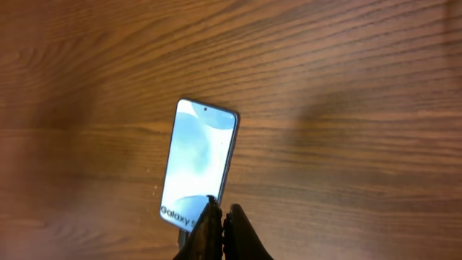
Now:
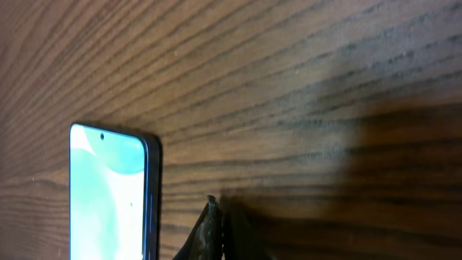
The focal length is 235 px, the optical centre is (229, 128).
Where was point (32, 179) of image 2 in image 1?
[126, 126]
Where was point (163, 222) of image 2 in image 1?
[234, 153]
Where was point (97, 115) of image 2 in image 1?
[195, 96]
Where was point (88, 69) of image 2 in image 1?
[191, 69]
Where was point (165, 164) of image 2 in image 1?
[240, 126]
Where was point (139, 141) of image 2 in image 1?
[232, 115]
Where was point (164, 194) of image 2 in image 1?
[237, 140]
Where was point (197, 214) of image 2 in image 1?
[254, 150]
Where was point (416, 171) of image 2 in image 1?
[343, 138]
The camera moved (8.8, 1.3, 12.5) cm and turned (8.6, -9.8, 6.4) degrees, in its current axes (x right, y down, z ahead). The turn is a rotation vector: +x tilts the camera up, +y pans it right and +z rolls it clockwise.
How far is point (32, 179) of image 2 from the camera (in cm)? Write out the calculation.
Match in image 1: (126, 126)
Lens distortion: small
Without the rotation = (126, 126) rotated by (-8.6, 9.8, -6.4) degrees = (172, 169)
Shift in x = 172 − 32 = 140 px
Pixels from centre = 172 − 229 = -57 px
Depth = (focal length × move right − pixels from centre × move ahead) ÷ shift = (235 × 8.8 − (-57) × 12.5) ÷ 140 = (2068 − (-712.5)) ÷ 140 = 2780.5 ÷ 140 = 19.9 cm
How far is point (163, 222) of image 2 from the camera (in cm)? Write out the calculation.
Match in image 1: (234, 153)
Lens distortion: small
Without the rotation = (234, 153) rotated by (-8.6, 9.8, -6.4) degrees = (280, 187)
Shift in x = 280 − 163 = 117 px
Pixels from centre = 280 − 229 = 51 px
Depth = (focal length × move right − pixels from centre × move ahead) ÷ shift = (235 × 8.8 − 51 × 12.5) ÷ 117 = (2068 − 637.5) ÷ 117 = 1430.5 ÷ 117 = 12.2 cm
